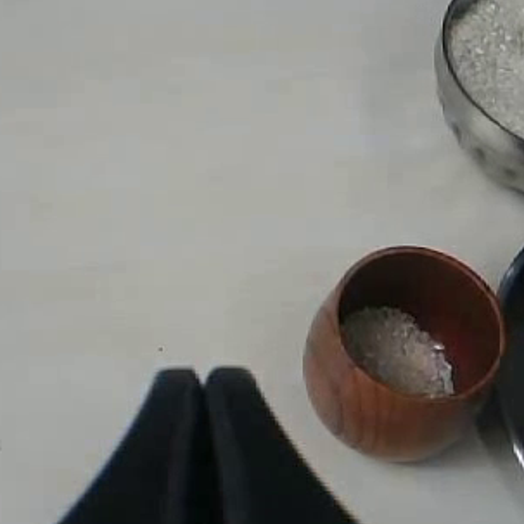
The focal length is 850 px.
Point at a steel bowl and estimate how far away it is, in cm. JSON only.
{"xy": [512, 159], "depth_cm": 40.4}
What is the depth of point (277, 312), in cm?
41.3
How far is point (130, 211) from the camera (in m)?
0.443
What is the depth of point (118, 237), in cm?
43.4
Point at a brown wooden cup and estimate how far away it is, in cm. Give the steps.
Location: (377, 419)
Edges: (356, 446), (450, 257)
Apparent span = sqrt((450 - 356)**2 + (446 - 257)**2) = 211 px
Actual span ~ 8.6 cm
Distance = focal length * actual span / apparent span = 850 * 8.6 / 211 = 34.6 cm
